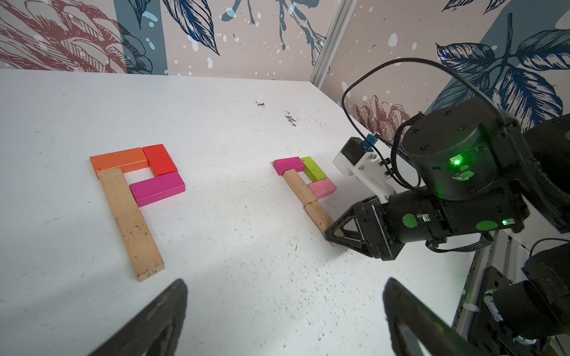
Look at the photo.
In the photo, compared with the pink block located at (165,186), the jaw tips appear lower.
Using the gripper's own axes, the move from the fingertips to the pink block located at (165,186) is 16.3 cm left, 5.1 cm down and 17.8 cm forward.
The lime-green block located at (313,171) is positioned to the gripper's right.
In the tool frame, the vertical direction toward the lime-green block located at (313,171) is down.
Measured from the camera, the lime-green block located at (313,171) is 41.1 cm away.
